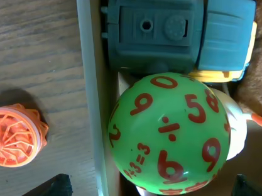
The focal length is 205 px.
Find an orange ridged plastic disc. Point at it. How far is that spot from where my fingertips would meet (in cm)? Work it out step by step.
Where the fingertips would meet: at (145, 185), depth ≈ 9.5 cm
Orange ridged plastic disc: at (10, 134), depth ≈ 16.2 cm
Forward = object depth - fingertip depth = 16.2 - 9.5 = 6.7 cm
Right of the fingertips ≈ -10.9 cm
Down from the fingertips ≈ -1.7 cm
Distance = √(forward² + right² + down²) = √(6.7² + (-10.9)² + (-1.7)²) = 12.9 cm
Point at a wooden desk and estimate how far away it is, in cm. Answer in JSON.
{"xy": [9, 50], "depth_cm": 17.0}
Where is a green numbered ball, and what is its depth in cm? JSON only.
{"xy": [168, 134], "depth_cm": 9.1}
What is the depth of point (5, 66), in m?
0.17
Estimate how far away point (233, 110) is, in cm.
13.3
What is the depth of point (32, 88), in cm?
17.9
